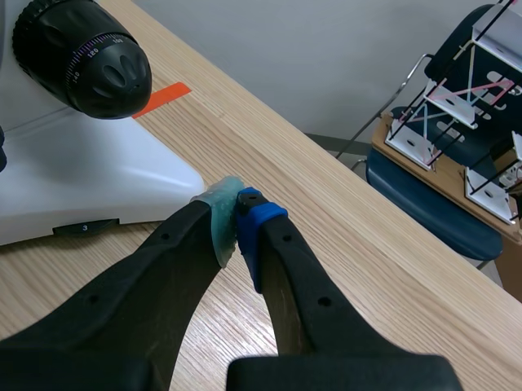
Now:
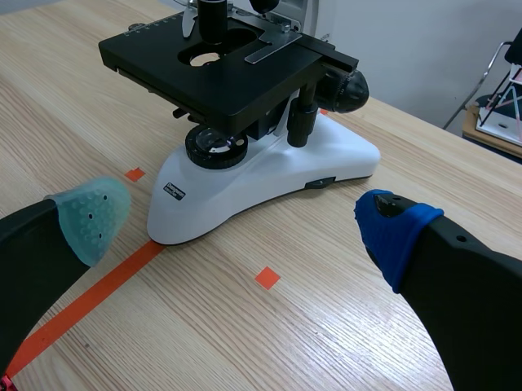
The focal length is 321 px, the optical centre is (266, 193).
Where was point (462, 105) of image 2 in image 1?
[378, 113]
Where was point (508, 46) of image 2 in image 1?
[429, 59]
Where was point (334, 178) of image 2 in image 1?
[118, 221]
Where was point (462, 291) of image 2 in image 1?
on the gripper
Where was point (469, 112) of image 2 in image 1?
[383, 122]
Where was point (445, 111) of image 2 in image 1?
[363, 115]
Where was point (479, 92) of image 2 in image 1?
[396, 102]
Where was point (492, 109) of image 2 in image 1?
[404, 123]
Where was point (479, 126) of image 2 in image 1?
[389, 140]
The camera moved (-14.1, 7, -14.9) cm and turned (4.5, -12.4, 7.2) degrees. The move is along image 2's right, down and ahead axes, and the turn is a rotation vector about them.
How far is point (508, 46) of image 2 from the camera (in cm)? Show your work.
Same point in image 1: (429, 59)
Lens distortion: small
Without the rotation = (429, 59) rotated by (-4.5, 12.4, -7.2) degrees = (501, 45)
Shift in x = 501 - 508 = -7 px, too small to triangulate
Estimated depth ≈ 112.1 cm
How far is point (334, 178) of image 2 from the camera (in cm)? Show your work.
Same point in image 1: (118, 221)
Lens distortion: small
Without the rotation = (118, 221) rotated by (-4.5, 12.4, -7.2) degrees = (200, 257)
Shift in x = 200 - 334 = -134 px
Pixels from centre = 200 - 266 = -66 px
Depth = (focal length × move right - pixels from centre × move ahead) / shift = (321 × (-14.1) - (-66) × (-14.9)) / (-134) = (-4526.1 - 983.4) / (-134) = -5509.5 / (-134) = 41.1 cm
